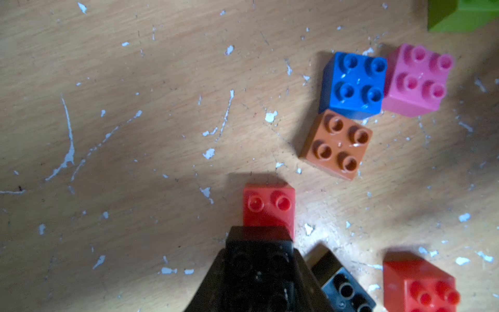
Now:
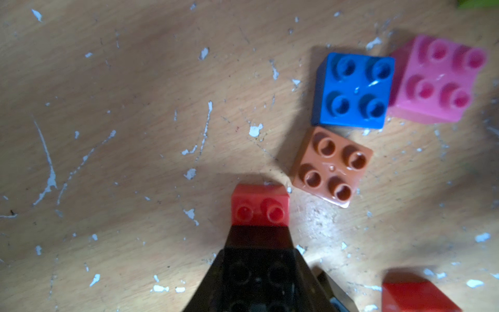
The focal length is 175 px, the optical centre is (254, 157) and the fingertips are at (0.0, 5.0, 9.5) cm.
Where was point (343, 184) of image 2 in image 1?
[350, 156]
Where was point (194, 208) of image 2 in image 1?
[210, 187]
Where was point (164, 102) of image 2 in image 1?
[190, 88]
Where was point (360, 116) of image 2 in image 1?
[362, 101]
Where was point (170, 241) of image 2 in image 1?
[183, 220]
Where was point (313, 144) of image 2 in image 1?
[324, 123]
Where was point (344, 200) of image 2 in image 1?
[352, 171]
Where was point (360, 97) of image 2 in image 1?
[361, 87]
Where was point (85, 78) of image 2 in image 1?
[119, 63]
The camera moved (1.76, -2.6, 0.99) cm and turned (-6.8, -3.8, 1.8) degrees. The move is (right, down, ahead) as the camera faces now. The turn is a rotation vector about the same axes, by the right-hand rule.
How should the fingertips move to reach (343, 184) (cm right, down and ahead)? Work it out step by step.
Match in image 1: (350, 156)
Lens distortion: small
Corrected for the turn = (350, 156) rotated by (6.8, 3.8, -1.8) degrees = (366, 131)
Shift in y = 131 - 184 = -53 px
Pixels from centre = 131 - 157 = -26 px
Depth = (focal length * move down - pixels from centre * move ahead) / shift = (175 * (-2.6) - (-26) * 0.99) / (-53) = (-455 - (-25.74)) / (-53) = -429.26 / (-53) = 8.1 cm
Right of the camera = (x - centre x) * depth / focal length = (343 - 254) * 8.1 / 175 = 4.1 cm
Down from the camera = (y - centre y) * depth / focal length = (184 - 157) * 8.1 / 175 = 1.2 cm
From the fingertips = (right, down, depth) - fingertips = (4.1, 1.2, 8.1) - (0.0, 5.0, 9.5) = (4.1, -3.8, -1.4) cm
Between the fingers? no
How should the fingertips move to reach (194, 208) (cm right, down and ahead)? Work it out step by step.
Match in image 1: (210, 187)
Lens distortion: small
Corrected for the turn = (210, 187) rotated by (6.8, 3.8, -1.8) degrees = (223, 167)
Shift in y = 167 - 208 = -41 px
Pixels from centre = 167 - 157 = 10 px
Depth = (focal length * move down - pixels from centre * move ahead) / shift = (175 * (-2.6) - 10 * 0.99) / (-41) = (-455 - 9.9) / (-41) = -464.9 / (-41) = 11.3 cm
Right of the camera ≈ -3.9 cm
Down from the camera ≈ 3.1 cm
From the fingertips = (right, down, depth) - fingertips = (-3.9, 3.1, 11.3) - (0.0, 5.0, 9.5) = (-3.9, -1.9, 1.8) cm
Between the fingers? no
